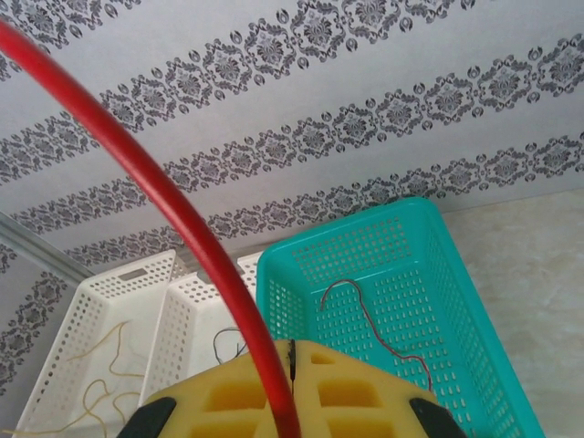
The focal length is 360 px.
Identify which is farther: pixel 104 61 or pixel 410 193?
pixel 410 193

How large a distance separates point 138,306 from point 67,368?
0.162m

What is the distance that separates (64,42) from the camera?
43.6 cm

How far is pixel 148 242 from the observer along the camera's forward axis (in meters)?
0.758

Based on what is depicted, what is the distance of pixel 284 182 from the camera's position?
0.577 metres

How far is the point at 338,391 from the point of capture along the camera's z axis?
0.236ft

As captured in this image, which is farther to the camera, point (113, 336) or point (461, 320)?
point (113, 336)

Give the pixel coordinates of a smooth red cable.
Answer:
(173,203)

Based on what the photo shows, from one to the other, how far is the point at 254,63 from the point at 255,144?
0.122 metres

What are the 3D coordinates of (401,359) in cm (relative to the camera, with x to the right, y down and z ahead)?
(14.1, 17.6, 46.2)

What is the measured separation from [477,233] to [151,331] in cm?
59.9

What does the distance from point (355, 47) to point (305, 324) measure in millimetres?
381

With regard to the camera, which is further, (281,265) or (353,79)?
(281,265)

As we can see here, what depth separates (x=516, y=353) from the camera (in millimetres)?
416

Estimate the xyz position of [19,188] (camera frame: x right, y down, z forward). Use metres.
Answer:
(-0.514, -0.065, 0.669)

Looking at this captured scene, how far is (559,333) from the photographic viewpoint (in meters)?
0.410

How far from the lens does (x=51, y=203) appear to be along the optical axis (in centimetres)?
69.5

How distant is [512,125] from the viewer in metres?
0.448
